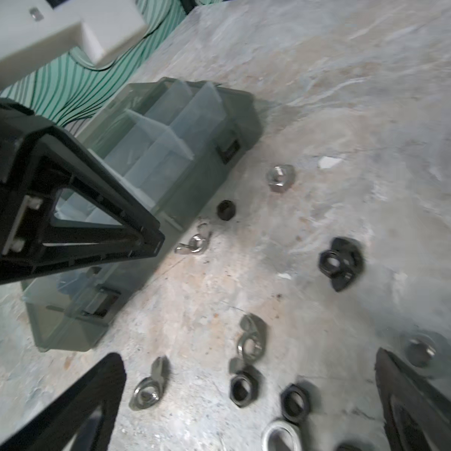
The silver nut at pixel (280, 176) appears at a camera distance of 0.26 meters.
Seen from the wrist camera, the silver nut at pixel (280, 176) is offset from the fingertips by 0.04 meters to the right.
